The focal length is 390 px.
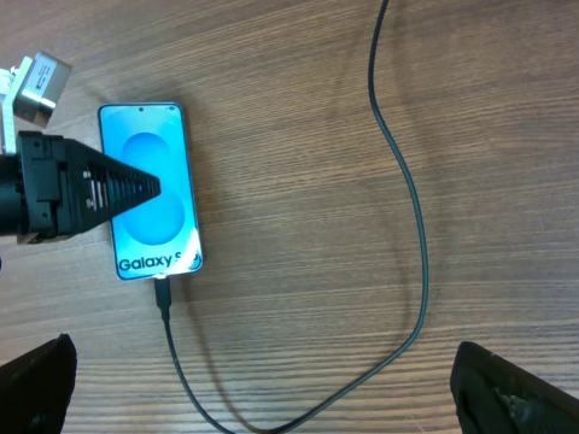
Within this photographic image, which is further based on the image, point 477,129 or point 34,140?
point 477,129

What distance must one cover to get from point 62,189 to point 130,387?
198mm

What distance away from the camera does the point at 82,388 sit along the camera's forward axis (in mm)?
355

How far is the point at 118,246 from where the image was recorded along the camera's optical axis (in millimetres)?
305

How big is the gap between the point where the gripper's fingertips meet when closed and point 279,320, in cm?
23.0

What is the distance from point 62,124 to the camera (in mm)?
370

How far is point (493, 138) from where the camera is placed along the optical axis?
0.292 m

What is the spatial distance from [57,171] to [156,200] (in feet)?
0.290

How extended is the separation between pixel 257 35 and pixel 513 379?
32.4 cm

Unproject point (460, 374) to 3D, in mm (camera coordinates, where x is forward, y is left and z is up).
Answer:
(94, -40, -37)

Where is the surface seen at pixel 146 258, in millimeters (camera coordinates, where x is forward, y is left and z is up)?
(311, 116, -34)

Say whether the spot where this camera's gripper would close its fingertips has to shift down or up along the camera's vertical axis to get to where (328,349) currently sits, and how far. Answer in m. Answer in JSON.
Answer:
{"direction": "down", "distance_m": 0.069}

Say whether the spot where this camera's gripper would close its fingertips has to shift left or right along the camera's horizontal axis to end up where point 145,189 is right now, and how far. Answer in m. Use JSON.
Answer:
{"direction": "left", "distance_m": 0.108}

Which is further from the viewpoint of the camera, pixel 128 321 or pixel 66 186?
pixel 128 321

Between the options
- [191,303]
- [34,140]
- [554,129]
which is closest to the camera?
[34,140]

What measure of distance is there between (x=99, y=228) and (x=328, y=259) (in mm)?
215

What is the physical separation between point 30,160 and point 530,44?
349 millimetres

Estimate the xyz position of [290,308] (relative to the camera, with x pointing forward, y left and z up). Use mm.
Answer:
(318, 0, -74)

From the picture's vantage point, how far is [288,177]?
12.66 inches

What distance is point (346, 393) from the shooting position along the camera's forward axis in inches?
12.06

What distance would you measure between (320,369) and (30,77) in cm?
30.1

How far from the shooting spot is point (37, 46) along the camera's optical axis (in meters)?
0.380

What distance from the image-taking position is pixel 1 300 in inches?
14.83

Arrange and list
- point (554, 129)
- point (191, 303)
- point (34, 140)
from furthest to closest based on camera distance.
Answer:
point (191, 303)
point (554, 129)
point (34, 140)

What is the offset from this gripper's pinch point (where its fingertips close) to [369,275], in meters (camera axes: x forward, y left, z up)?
(0.211, -0.068, -0.010)

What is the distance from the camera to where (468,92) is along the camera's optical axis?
29.7 centimetres

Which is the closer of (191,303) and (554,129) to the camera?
(554,129)
